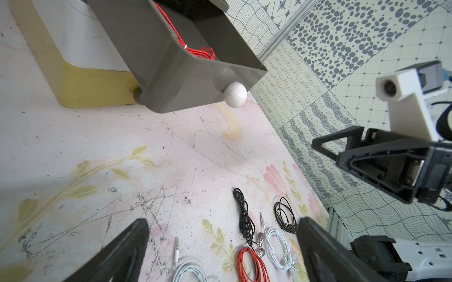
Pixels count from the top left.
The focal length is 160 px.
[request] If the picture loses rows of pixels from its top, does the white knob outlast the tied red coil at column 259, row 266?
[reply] No.
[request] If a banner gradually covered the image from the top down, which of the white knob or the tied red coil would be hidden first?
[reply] The white knob.
